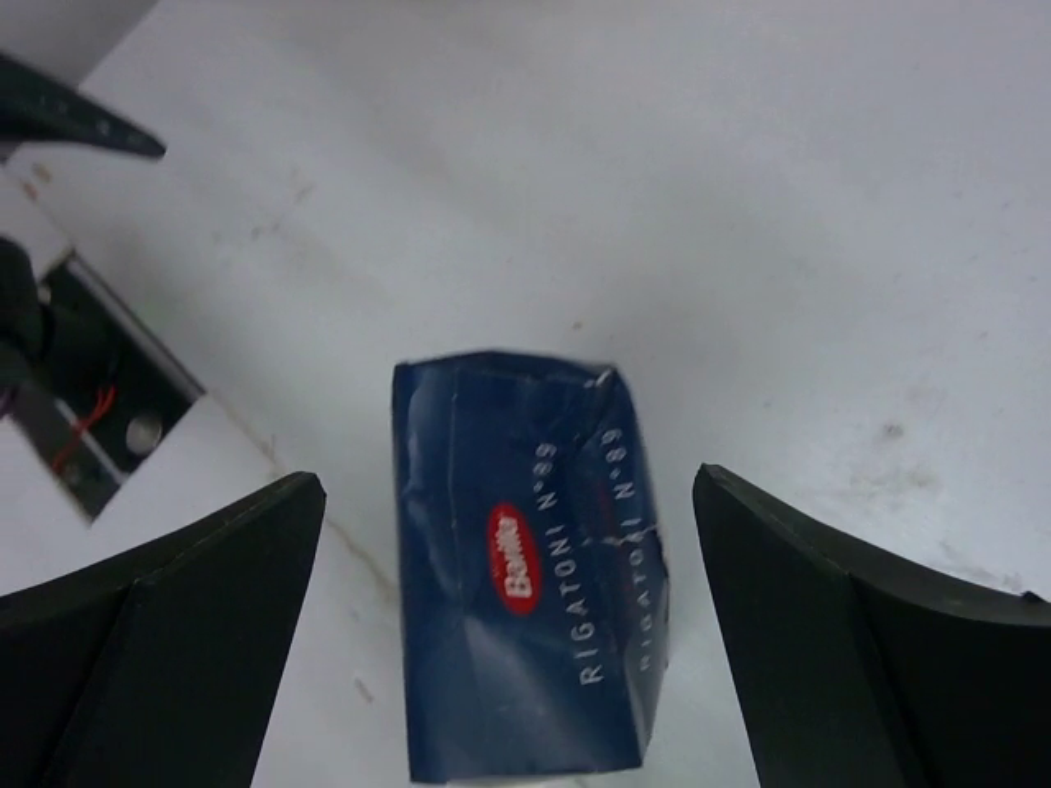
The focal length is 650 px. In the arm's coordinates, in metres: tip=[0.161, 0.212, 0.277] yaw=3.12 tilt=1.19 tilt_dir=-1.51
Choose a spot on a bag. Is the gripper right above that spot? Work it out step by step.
Bag: at (531, 557)
Going straight down, the gripper lands at: (558, 520)
Error right in the picture ≈ -0.009 m
Error up in the picture ≈ -0.011 m
Picture right, in the arm's axes = (cos(yaw), sin(yaw)) = (cos(3.12), sin(3.12)) = (-1.000, 0.022)
Picture up, in the arm's axes = (-sin(yaw), cos(yaw)) = (-0.022, -1.000)
Move = error right × picture right + error up × picture up = -0.009 × (-1.000, 0.022) + (-0.011) × (-0.022, -1.000) = (0.009, 0.011) m
New position = tip + move = (0.161, 0.212) + (0.009, 0.011) = (0.170, 0.223) m
Distance to move = √(0.009² + 0.011²) = 0.014 m
Lined up (within 0.02 m)? 0.014 < 0.02, so yes
